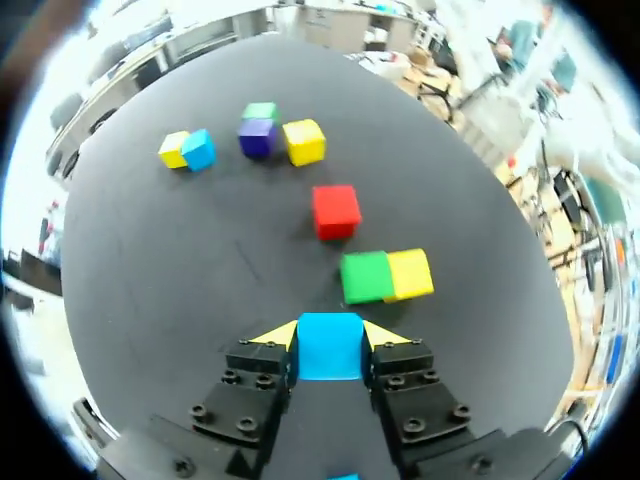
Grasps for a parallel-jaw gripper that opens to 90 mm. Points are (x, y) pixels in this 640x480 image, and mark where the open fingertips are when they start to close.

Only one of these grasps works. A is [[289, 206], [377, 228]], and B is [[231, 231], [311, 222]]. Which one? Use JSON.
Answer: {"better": "A", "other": "finger_hits_object"}

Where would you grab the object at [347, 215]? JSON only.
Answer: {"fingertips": [[301, 220], [364, 216]]}

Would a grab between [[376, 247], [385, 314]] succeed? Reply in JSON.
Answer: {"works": true}

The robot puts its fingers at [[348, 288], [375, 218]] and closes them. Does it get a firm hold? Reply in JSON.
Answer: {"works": false, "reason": "finger_hits_object"}

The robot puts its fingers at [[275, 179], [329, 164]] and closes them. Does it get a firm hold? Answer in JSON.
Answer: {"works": false, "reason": "slips"}

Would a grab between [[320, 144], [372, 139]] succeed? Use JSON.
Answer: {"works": false, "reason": "finger_hits_object"}

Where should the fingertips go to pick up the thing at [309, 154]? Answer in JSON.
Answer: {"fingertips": [[277, 154], [328, 142]]}

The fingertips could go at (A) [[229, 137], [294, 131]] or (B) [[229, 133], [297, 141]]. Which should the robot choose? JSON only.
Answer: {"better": "A", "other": "blocked"}

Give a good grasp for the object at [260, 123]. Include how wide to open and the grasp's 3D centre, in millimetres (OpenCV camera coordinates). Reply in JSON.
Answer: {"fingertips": [[236, 136], [286, 132]], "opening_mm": 58, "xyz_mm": [-76, -123, 201]}

